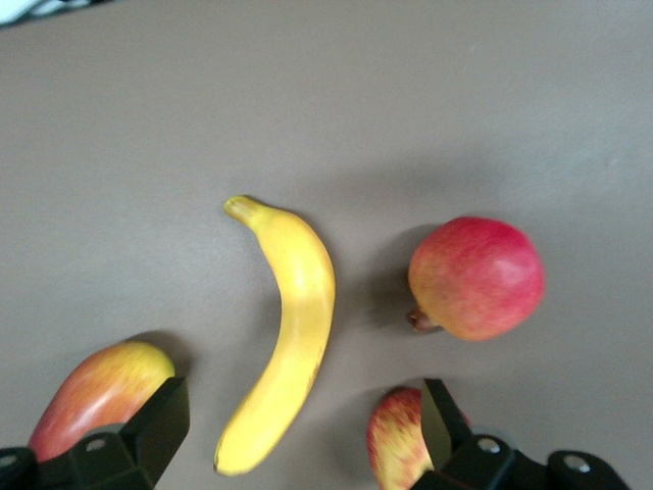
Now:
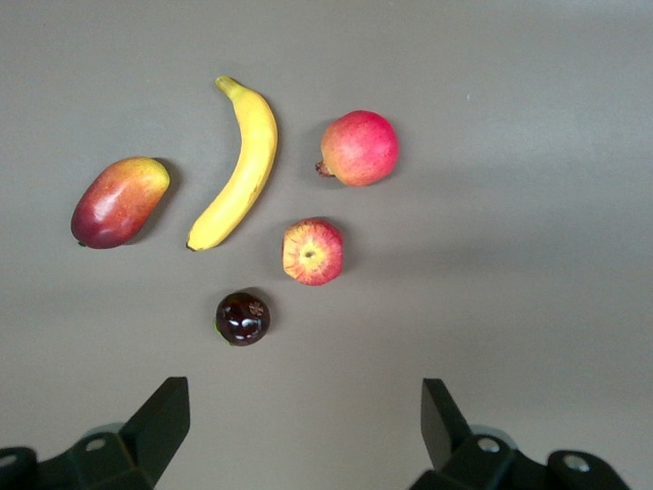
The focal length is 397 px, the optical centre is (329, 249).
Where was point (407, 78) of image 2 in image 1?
[513, 151]
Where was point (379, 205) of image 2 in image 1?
[501, 346]
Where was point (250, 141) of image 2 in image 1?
[296, 295]
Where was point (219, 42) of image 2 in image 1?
[223, 147]
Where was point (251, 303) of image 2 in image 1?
out of view
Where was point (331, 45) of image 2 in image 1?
[391, 123]
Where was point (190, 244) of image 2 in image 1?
[220, 468]
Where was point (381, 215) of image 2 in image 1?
[507, 361]
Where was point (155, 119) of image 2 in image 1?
[140, 276]
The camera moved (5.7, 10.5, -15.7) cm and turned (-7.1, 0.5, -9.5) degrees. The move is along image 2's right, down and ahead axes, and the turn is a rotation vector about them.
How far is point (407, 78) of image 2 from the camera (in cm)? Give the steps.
In image 1: (513, 151)
Lens distortion: small
With the camera's turn undone = (513, 151) rotated by (7.1, -0.5, 9.5) degrees = (533, 131)
Disparity in x = 533 - 407 = 126 px
Pixels from centre = 533 - 329 = 204 px
Depth = (focal length × move right - pixels from centre × move ahead) / disparity = (397 × 5.7 - 204 × (-15.7)) / 126 = (2262.9 - (-3202.8)) / 126 = 5465.7 / 126 = 43.4 cm
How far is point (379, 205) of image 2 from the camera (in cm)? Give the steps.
In image 1: (501, 346)
Lens distortion: small
With the camera's turn undone = (501, 346) rotated by (7.1, -0.5, 9.5) degrees = (479, 321)
Disparity in y = 321 - 205 = 116 px
Pixels from centre = 321 - 249 = 72 px
Depth = (focal length × move down - pixels from centre × move ahead) / disparity = (397 × 10.5 - 72 × (-15.7)) / 116 = (4168.5 - (-1130.4)) / 116 = 5298.9 / 116 = 45.7 cm
